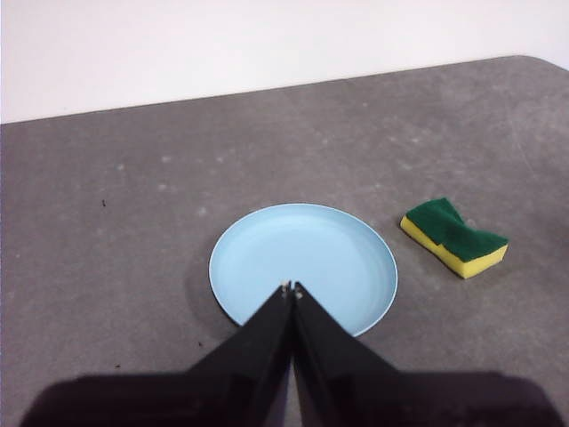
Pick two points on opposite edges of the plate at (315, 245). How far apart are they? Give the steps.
Real span ≈ 20.3 cm
Edges: (211, 258), (396, 275)
Apparent span = √((396 - 211)² + (275 - 258)²) = 186 px
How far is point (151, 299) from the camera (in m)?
0.421
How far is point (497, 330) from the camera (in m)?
0.408
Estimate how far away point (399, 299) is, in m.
0.433
